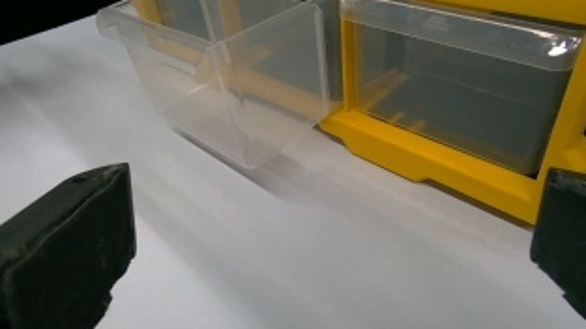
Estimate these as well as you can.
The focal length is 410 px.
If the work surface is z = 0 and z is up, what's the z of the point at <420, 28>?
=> approx. 3.7 inches
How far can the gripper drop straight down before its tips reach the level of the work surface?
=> approx. 4.0 inches
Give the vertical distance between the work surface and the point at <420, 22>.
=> approx. 3.8 inches
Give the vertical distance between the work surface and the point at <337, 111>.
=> approx. 1.0 inches
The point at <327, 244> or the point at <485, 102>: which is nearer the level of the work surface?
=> the point at <327, 244>
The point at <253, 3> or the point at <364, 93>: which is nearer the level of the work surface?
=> the point at <364, 93>
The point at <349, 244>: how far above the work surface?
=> approx. 0.0 inches
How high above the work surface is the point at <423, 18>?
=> approx. 3.8 inches
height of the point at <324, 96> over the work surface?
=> approx. 1.6 inches
